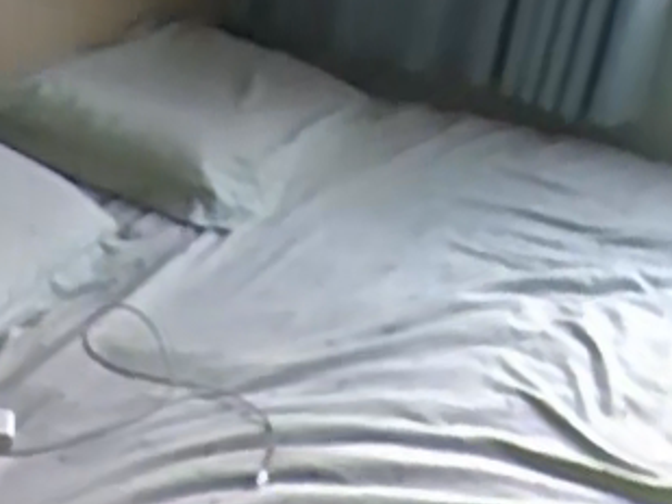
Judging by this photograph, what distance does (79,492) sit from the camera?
1256 millimetres

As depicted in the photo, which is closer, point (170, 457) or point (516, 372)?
point (170, 457)

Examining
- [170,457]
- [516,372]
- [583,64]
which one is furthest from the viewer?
[583,64]

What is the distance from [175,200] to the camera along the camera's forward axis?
2115mm

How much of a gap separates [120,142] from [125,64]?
576mm

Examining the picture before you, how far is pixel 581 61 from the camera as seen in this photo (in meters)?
2.06

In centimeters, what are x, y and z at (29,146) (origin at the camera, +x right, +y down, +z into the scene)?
(-55.8, -19.3, 218.5)

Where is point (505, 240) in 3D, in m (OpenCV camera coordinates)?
(0.266, -0.018, 1.970)

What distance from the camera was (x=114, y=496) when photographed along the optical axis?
124.2cm

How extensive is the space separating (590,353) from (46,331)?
71.6 cm

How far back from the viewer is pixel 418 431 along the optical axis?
57.92 inches

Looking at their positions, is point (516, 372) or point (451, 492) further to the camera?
point (516, 372)

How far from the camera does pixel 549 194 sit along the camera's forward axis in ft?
7.40

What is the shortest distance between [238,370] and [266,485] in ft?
0.87

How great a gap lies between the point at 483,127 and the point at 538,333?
684 mm

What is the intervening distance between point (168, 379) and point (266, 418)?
147 mm

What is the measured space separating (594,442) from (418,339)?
261 millimetres

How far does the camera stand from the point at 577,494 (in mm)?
1363

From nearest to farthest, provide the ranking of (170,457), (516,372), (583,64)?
(170,457) < (516,372) < (583,64)

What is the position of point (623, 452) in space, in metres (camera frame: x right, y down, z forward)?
(0.339, 0.240, 1.484)

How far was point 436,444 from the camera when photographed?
1442mm

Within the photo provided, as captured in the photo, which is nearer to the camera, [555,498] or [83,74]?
[555,498]

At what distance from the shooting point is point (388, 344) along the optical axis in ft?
5.30
